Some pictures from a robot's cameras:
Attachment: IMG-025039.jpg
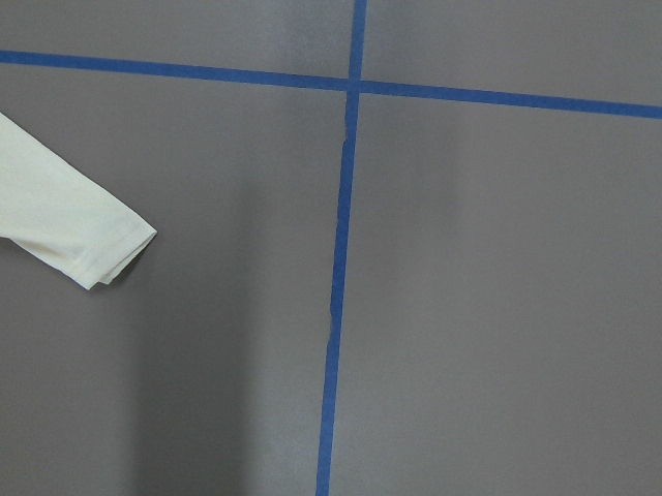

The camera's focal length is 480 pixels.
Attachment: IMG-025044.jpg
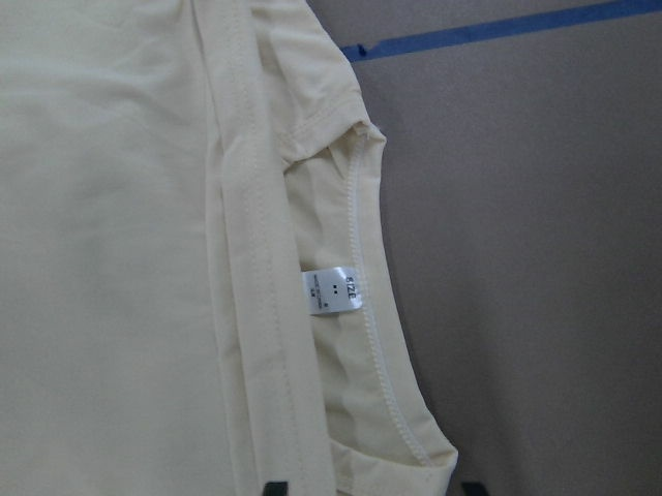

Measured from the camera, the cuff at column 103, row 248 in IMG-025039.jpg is 356 millimetres away.
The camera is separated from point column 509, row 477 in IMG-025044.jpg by 209 millimetres.
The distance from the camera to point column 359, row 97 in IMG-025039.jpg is 376 millimetres.
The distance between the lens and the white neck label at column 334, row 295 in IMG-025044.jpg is 223 millimetres.
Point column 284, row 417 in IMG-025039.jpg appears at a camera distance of 364 millimetres.
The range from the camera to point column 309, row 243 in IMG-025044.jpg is 228 millimetres.
